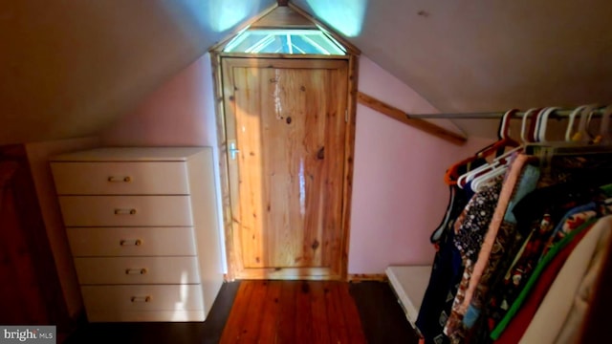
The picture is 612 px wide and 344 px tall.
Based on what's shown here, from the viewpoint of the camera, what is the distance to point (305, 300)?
1.82 metres

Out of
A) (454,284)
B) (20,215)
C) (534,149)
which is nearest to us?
(534,149)

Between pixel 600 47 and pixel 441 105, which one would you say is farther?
pixel 441 105

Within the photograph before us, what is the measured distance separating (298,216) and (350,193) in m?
0.43

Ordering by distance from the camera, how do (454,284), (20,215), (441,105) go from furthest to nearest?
(441,105), (20,215), (454,284)

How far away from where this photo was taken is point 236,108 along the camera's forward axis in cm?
177

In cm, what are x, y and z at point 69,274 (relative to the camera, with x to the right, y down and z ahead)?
(-145, 63, 155)

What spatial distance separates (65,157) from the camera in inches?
53.5

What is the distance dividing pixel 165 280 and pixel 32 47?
1.28 metres

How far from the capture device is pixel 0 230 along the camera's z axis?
125 centimetres

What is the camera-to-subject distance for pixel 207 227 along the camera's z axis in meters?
1.70

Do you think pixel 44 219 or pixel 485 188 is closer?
pixel 485 188

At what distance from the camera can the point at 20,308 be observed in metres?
1.34

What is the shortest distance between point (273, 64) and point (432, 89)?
1018mm

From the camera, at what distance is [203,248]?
1607mm

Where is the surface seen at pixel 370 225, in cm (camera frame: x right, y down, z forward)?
(49, 41, 195)

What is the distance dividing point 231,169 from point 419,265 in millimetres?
1649

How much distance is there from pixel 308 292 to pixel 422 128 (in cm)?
145

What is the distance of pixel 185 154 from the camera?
1471mm

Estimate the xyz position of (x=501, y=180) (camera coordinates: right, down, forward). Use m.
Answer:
(0.56, 0.02, 0.72)

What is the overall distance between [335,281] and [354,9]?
6.03 ft

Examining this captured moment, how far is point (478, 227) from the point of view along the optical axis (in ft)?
2.32
